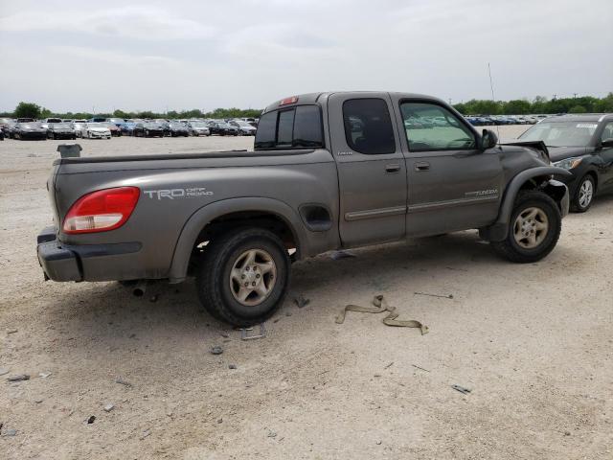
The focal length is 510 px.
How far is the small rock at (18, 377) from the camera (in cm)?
346.7
